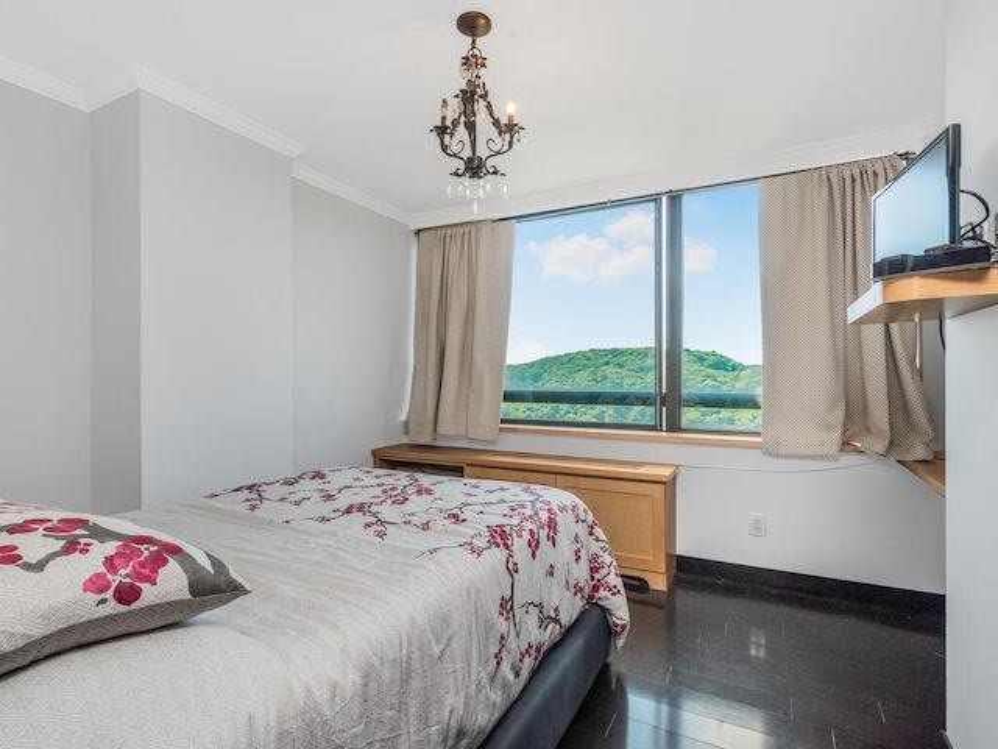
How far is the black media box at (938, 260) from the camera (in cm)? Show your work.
Endpoints: (871, 268), (991, 252)
True span ≈ 25.3 cm
Span in the image = √((991 − 871)² + (268 − 252)²) = 121 px
Focal length ≈ 510 px
Distance = focal length × true span ÷ span in the image = 510 × 25.3 ÷ 121 = 106.6 cm
